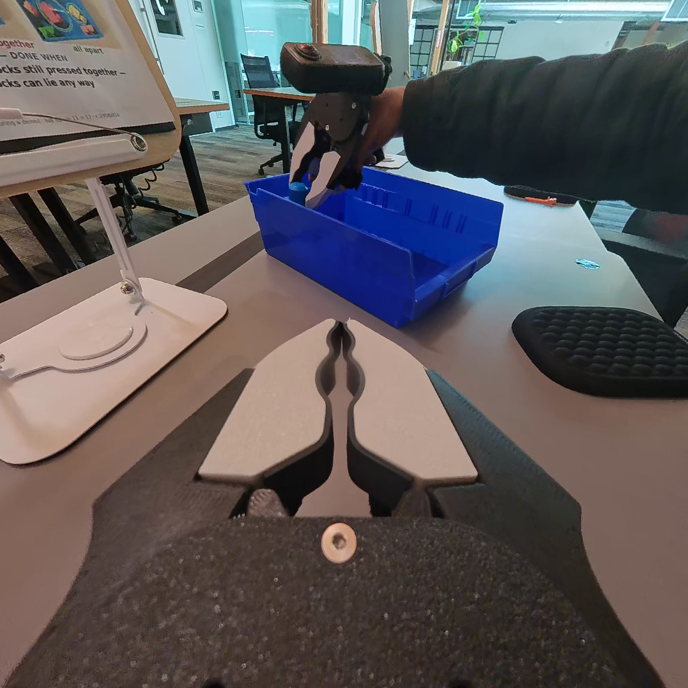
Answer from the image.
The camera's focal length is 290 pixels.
Can you tell if the grey desk at (297, 309) is more than 0.2 metres away from the camera?
yes
Camera-to-pixel (6, 381) range? A rough figure will do.
0.26 metres
Pixel (65, 126) or the white stand at (111, 335): which one is farther away from the camera?
the white stand at (111, 335)
Distance of pixel (507, 48) from the lens? A rough figure will do.
4.95 metres
need distance the grey desk at (297, 309) to the whole blue bin at (353, 260)
A rough figure will do.
0.09 metres
What's the distance to pixel (130, 226) from the camera position? A rough figure will do.
1.98 metres
Please tell me the depth of the whole blue bin at (353, 260) as seen from the camera. A rough figure will do.
0.32 metres
Could you tell me how far apart pixel (566, 397) and the white stand at (111, 335) really are? A rough figure will do.
0.46 metres
